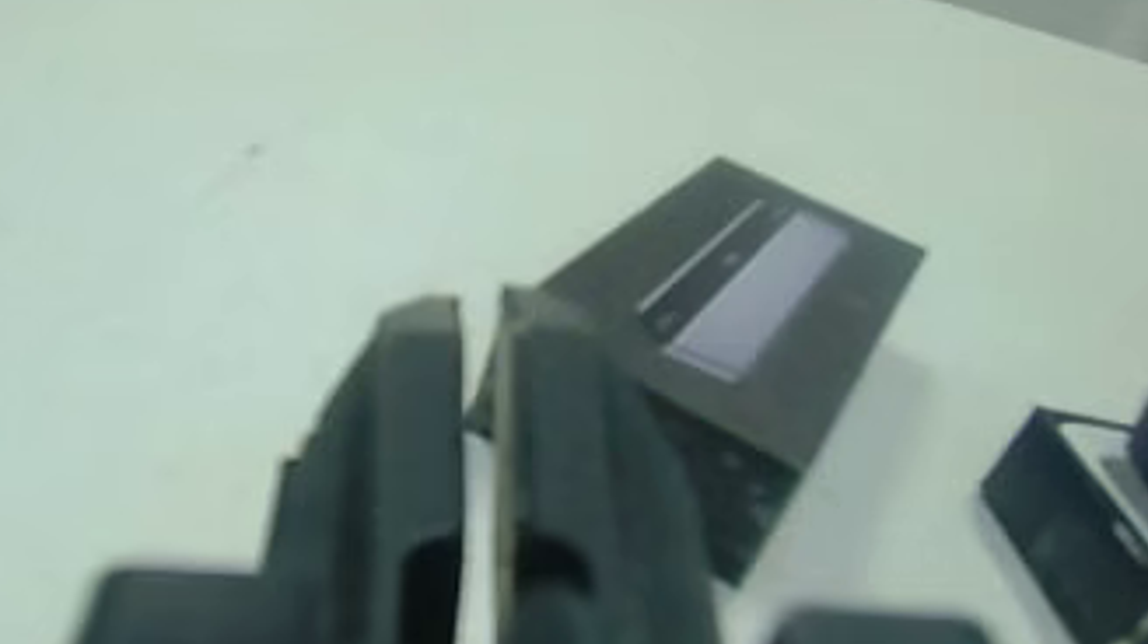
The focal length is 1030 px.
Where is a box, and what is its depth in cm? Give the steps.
Pixel: (747, 299)
Edge pixels: (564, 267), (832, 420)
Size in pixels = sqrt((832 - 564)**2 + (420 - 267)**2) = 309 px
True size ~ 5.3 cm
Depth = focal length * true size / size in pixels = 1030 * 5.3 / 309 = 17.7 cm
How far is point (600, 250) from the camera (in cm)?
19.4
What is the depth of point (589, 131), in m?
0.314
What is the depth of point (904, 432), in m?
0.223
